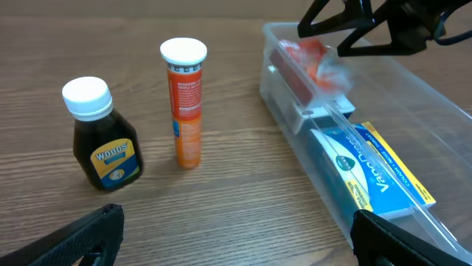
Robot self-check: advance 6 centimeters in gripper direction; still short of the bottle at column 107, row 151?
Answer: yes
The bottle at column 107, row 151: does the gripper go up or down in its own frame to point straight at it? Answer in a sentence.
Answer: For pointing at the bottle at column 107, row 151, the required vertical shift in the tool frame is down.
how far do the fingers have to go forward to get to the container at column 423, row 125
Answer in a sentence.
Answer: Along where the gripper points, the separation between its tips and the container at column 423, row 125 is 6.7 inches.
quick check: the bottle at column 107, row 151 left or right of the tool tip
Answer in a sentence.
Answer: To reach the bottle at column 107, row 151, the hand has to go left.
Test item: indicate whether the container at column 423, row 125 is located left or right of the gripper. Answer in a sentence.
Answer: To center on the container at column 423, row 125, the arm must translate right.
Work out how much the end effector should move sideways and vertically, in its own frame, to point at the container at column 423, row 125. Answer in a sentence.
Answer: Aligning the claw with the container at column 423, row 125 in the gripper's frame takes 8.2 inches right and 1.4 inches down.
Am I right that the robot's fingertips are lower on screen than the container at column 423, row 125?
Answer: Yes.
